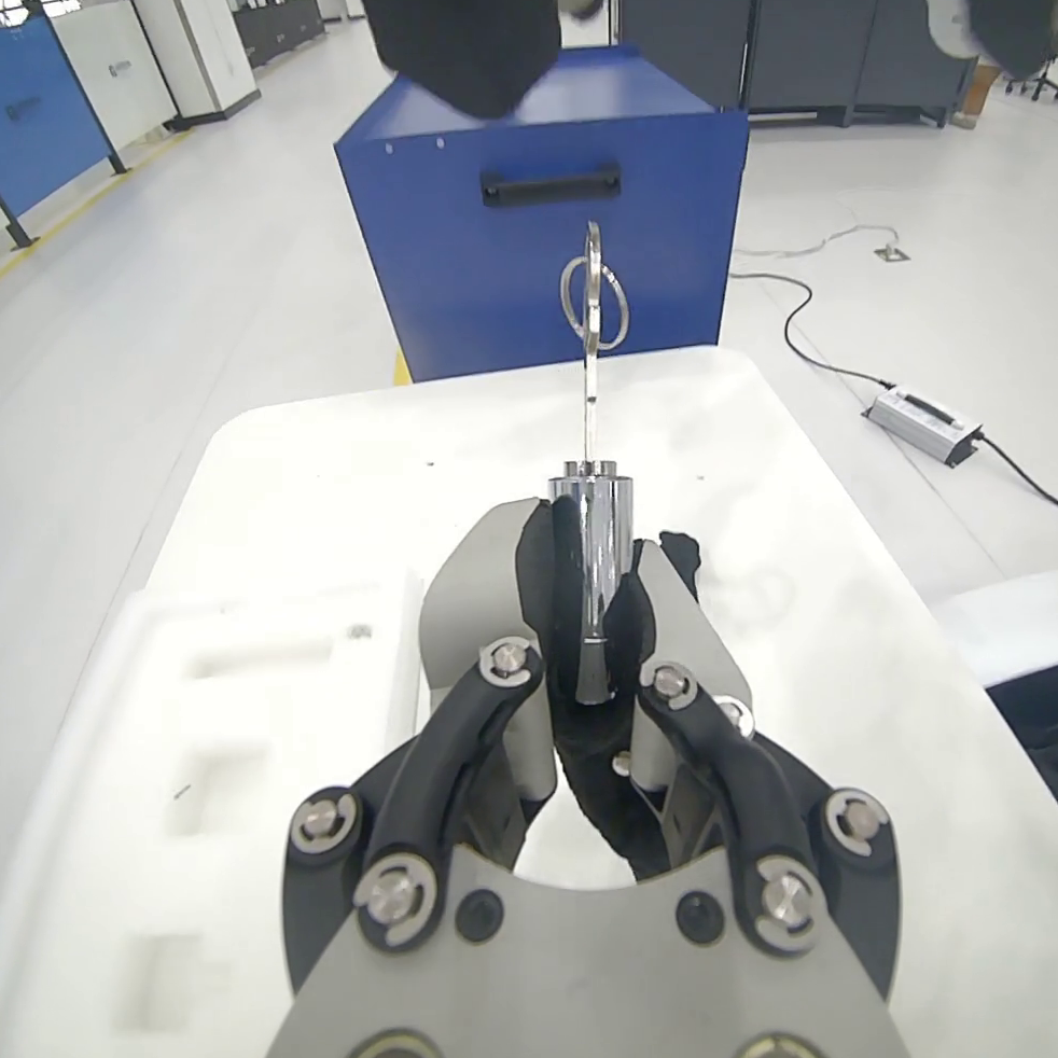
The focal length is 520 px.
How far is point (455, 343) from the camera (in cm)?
62.4
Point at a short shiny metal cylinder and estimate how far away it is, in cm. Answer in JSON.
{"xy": [600, 495], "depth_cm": 10.8}
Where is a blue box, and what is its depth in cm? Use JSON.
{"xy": [471, 213], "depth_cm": 52.2}
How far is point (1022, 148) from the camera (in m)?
3.18
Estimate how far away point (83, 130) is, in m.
3.21
